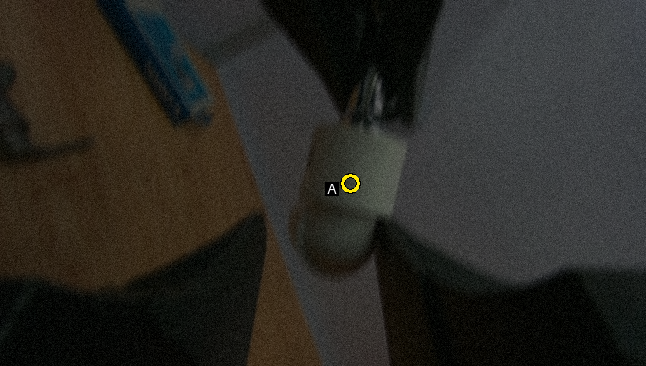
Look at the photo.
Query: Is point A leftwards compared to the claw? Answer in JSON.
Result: {"estimate": false}
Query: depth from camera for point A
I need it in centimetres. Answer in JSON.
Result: {"estimate_cm": 11.7}
